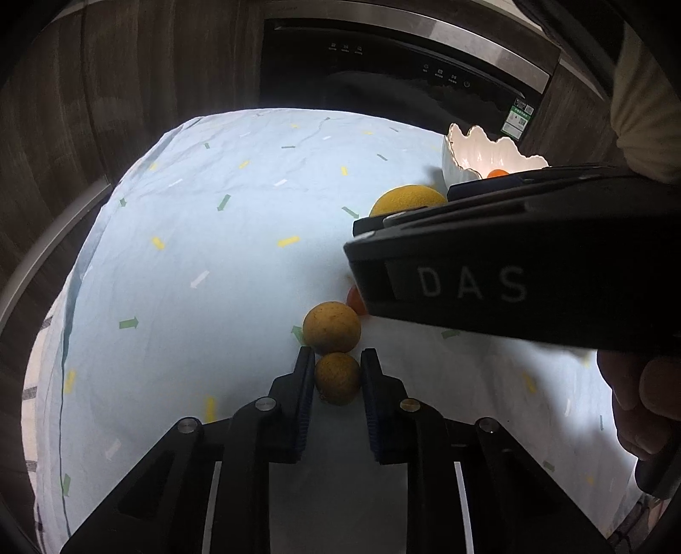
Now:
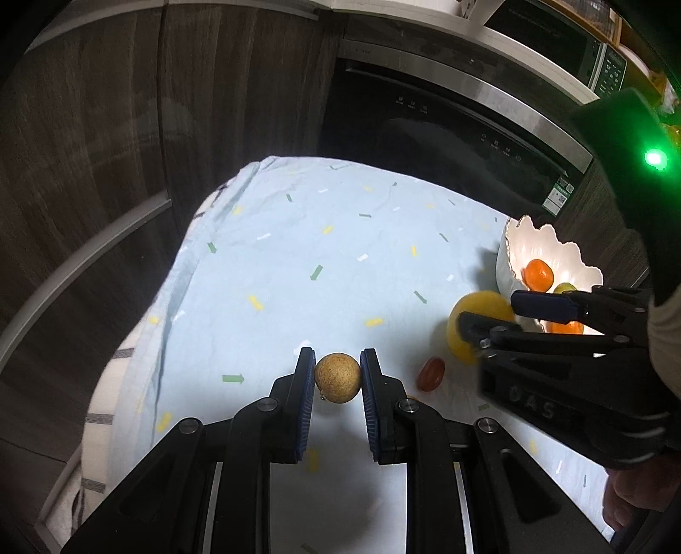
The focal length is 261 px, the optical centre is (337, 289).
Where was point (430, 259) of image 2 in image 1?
[365, 177]
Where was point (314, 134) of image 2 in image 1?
[253, 100]
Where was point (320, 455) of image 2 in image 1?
[218, 406]
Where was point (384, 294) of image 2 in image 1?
[303, 212]
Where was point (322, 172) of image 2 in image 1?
[247, 120]
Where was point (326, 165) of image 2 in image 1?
[252, 114]
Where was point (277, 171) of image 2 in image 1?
[199, 127]
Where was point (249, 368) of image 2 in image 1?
[144, 309]
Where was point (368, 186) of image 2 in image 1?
[296, 124]
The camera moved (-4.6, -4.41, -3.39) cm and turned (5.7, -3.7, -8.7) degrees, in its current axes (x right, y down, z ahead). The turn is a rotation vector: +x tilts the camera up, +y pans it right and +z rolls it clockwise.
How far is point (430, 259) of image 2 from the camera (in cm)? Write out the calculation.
Same point in image 1: (365, 177)
Lens distortion: too large to triangulate
Estimated depth ~ 27.0 cm
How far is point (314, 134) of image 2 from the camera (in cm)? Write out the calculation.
Same point in image 1: (253, 100)
Lens distortion: too large to triangulate
Estimated depth ~ 57.7 cm
